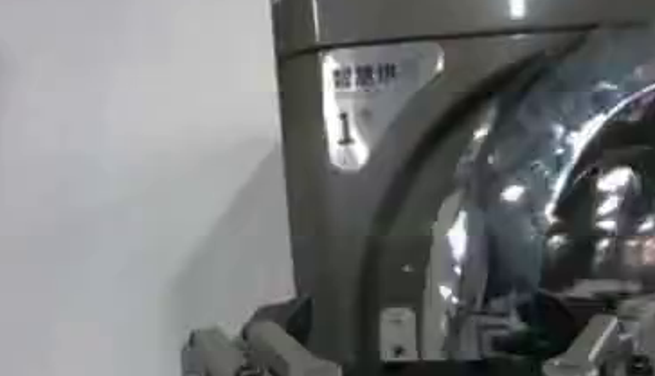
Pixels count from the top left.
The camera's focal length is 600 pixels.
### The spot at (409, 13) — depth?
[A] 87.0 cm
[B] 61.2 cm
B

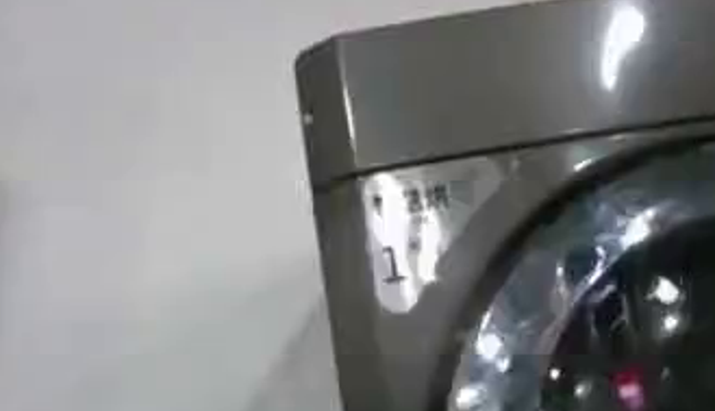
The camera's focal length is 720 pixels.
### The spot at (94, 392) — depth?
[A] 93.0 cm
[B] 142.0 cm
B

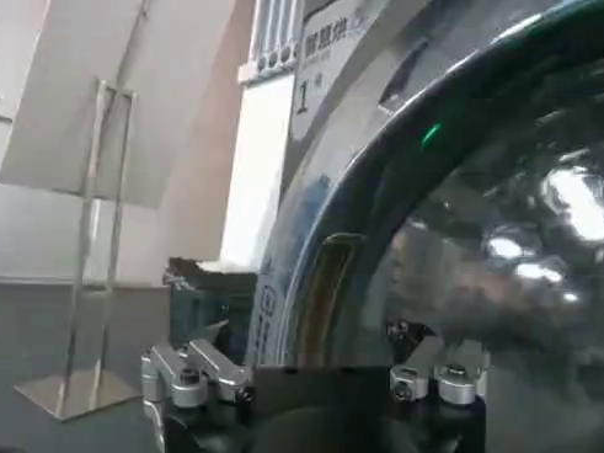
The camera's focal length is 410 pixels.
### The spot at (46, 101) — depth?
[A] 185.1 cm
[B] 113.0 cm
B

